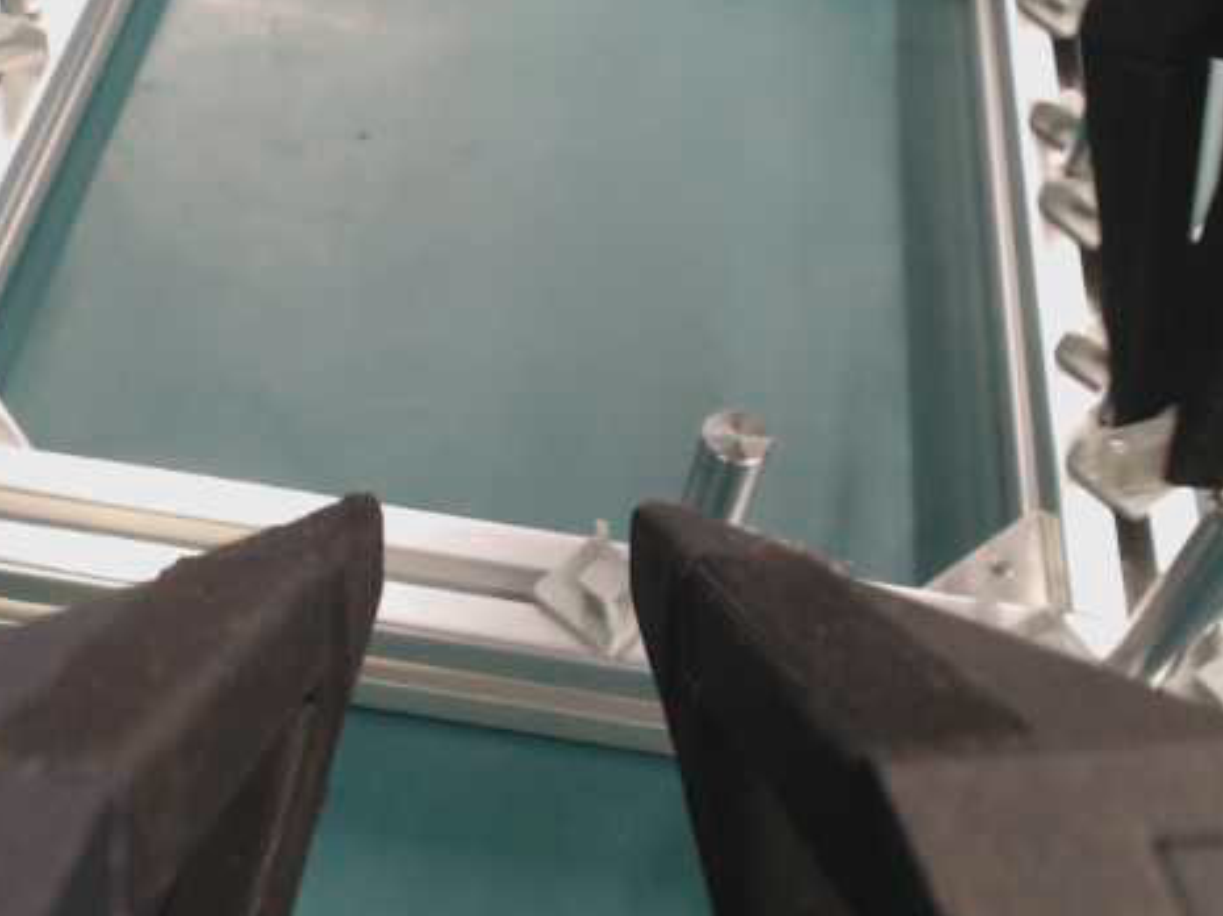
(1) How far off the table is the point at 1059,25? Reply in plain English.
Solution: The point at 1059,25 is 3.0 cm above the table.
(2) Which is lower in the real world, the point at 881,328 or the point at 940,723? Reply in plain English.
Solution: Of the point at 881,328 and the point at 940,723, the point at 881,328 is lower.
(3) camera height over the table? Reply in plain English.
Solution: The camera is 29.8 cm above the table.
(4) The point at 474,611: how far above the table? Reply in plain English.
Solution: The point at 474,611 is 2.9 cm above the table.
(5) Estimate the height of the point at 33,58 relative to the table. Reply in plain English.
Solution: Measured up from the table, the point at 33,58 is at 2.9 cm.
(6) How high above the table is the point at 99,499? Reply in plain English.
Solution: Measured up from the table, the point at 99,499 is at 2.7 cm.
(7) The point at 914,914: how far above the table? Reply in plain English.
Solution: The point at 914,914 is 24.2 cm above the table.
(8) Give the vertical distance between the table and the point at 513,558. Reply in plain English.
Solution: Measured up from the table, the point at 513,558 is at 2.8 cm.
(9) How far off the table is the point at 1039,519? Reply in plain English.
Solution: Measured up from the table, the point at 1039,519 is at 2.3 cm.
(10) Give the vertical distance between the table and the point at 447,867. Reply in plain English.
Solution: Relative to the table, the height of the point at 447,867 is 0.0 cm.
